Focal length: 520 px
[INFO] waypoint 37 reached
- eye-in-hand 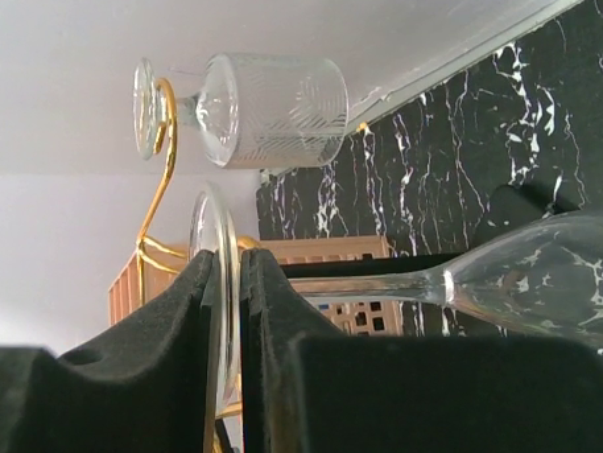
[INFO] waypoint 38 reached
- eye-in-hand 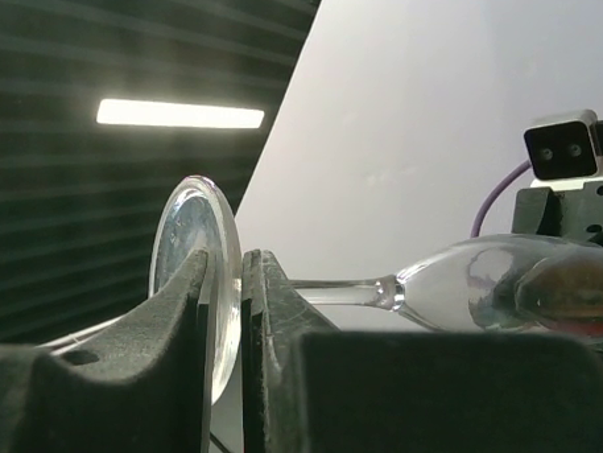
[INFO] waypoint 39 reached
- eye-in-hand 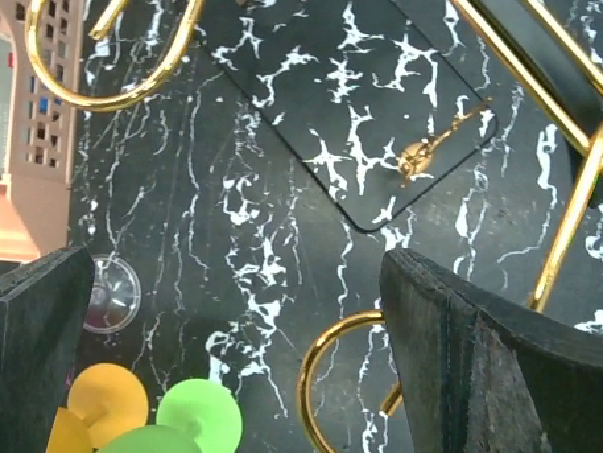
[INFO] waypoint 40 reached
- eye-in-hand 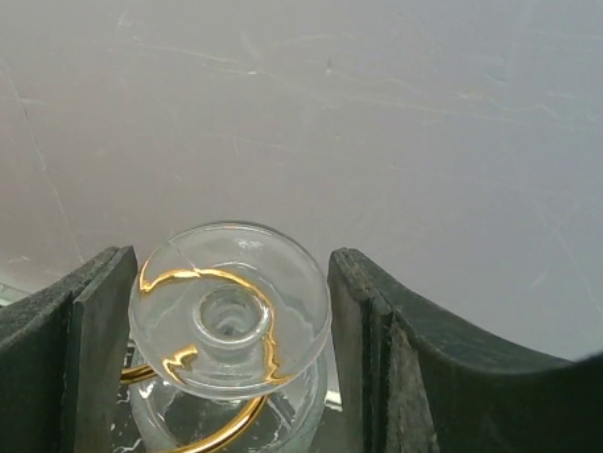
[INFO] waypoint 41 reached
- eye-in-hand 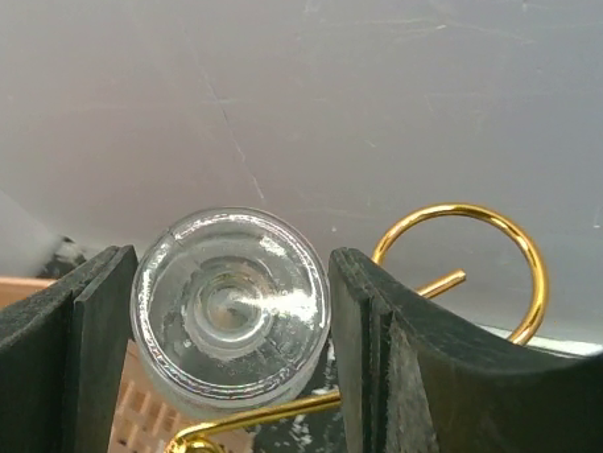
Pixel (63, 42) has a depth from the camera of 37.9 cm.
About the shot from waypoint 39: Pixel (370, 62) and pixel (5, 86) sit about 29.6 cm from each other.
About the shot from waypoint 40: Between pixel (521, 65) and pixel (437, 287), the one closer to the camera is pixel (521, 65).
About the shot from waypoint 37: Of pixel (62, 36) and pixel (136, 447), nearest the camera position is pixel (136, 447).
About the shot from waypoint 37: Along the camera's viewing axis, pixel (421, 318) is 54.2 cm out.
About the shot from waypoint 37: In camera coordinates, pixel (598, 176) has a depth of 36.6 cm.
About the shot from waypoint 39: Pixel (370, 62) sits 41.5 cm from the camera.
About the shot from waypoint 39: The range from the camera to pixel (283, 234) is 43.9 cm.
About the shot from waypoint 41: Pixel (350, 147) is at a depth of 37.3 cm.
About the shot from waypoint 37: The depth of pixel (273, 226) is 88.4 cm.
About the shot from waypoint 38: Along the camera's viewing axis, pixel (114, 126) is 212.8 cm out.
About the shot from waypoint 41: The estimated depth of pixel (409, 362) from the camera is 7.5 cm.
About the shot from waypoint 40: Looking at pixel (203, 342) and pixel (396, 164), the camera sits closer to pixel (203, 342).
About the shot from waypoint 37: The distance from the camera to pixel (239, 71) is 26.9 cm.
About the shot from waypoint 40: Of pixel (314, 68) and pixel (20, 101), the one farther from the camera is pixel (20, 101).
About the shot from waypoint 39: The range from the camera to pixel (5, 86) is 39.8 cm.
